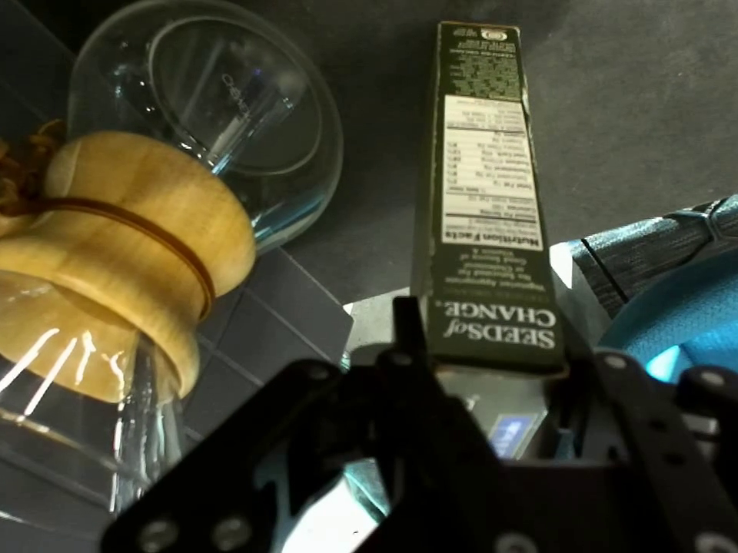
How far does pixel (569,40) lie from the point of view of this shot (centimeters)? 25.1cm
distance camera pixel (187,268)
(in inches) 8.4in
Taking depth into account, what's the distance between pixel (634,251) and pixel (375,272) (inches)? 50.8in
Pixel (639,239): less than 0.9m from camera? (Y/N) N
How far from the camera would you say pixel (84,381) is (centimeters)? 22.5cm
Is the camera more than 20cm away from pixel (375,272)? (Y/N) Y
